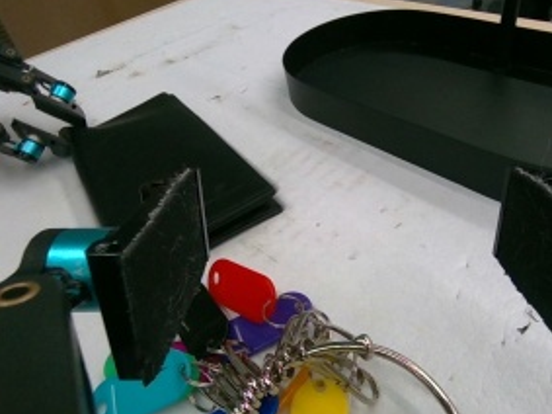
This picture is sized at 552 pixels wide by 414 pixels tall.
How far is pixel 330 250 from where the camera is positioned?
222 mm

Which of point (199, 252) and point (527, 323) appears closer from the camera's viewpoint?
point (199, 252)

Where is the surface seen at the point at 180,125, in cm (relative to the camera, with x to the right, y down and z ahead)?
(-7.0, -6.0, 32.5)

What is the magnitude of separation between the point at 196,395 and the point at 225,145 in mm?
170

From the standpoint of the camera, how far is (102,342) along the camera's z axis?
208 millimetres

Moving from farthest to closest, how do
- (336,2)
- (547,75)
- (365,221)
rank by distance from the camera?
(336,2), (547,75), (365,221)

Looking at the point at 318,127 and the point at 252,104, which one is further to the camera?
the point at 252,104

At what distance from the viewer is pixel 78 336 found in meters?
0.214

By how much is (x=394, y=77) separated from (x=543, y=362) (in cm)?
25.8

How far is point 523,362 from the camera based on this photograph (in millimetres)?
158

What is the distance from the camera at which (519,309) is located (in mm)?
174

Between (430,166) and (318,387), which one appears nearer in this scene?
(318,387)

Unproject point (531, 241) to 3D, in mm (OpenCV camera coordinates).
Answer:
(57, 8, 89)

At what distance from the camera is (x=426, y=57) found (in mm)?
363

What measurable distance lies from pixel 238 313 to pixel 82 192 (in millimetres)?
173

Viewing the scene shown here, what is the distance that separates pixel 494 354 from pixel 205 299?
0.128 meters

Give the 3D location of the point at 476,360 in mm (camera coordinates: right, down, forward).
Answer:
(81, 62, 162)

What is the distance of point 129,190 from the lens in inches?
11.03

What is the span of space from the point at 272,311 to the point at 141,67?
37.2cm

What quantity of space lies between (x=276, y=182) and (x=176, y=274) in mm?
189

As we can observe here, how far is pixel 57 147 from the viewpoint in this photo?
0.330m

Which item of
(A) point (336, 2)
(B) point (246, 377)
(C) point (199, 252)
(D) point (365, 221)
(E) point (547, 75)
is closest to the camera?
(C) point (199, 252)

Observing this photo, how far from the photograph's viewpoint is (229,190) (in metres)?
0.258
